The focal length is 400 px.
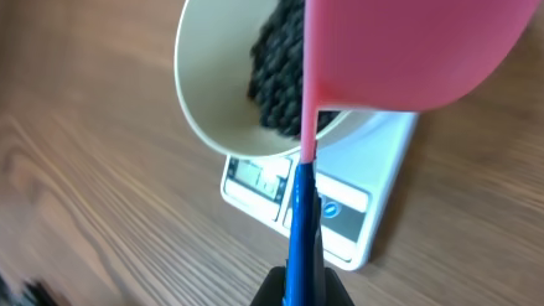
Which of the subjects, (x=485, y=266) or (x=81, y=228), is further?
(x=81, y=228)

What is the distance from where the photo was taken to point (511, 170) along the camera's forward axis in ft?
0.790

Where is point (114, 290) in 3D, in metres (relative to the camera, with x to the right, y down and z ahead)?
(-0.183, 0.161, 0.492)

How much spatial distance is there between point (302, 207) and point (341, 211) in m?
0.219

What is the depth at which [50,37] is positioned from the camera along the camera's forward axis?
676 mm

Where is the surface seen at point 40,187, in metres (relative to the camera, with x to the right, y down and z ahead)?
(-0.350, 0.052, 0.641)

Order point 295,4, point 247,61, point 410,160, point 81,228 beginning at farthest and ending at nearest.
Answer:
point 81,228, point 247,61, point 295,4, point 410,160

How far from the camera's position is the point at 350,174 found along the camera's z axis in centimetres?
28.7

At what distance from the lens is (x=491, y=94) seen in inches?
9.91

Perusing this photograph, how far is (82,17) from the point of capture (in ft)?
2.016

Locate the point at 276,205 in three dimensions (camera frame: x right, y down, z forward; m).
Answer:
(0.005, 0.042, 0.332)

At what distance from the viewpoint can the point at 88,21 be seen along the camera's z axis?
1.975 ft

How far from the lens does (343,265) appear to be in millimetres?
290

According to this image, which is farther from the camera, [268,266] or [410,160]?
[268,266]

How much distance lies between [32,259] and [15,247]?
0.068 m

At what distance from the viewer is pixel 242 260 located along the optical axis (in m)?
0.373

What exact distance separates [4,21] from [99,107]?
41.2 centimetres

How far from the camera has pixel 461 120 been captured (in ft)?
0.860

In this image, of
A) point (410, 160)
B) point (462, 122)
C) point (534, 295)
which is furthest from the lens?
point (410, 160)

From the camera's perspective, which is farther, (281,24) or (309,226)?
(281,24)

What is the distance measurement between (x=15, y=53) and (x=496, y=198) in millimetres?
820

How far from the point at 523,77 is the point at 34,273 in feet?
2.210

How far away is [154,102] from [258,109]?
20.8 centimetres
